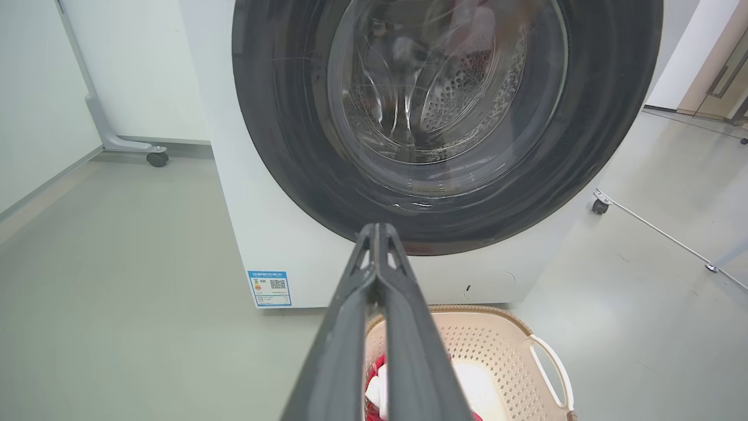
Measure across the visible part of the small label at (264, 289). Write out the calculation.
Real size ≈ 7.1 cm
Edge pixels: (252, 289), (288, 289)
Size in pixels = 288 − 252 = 36 px
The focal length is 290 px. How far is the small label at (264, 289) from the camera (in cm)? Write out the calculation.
Depth = focal length × real size ÷ size in pixels = 290 × 7.1 ÷ 36 = 57.2 cm
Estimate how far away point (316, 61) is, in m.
0.320
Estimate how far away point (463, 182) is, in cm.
45.1
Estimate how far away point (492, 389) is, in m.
0.529
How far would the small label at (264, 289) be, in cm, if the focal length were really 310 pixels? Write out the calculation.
Depth = focal length × real size ÷ size in pixels = 310 × 7.1 ÷ 36 = 61.1 cm
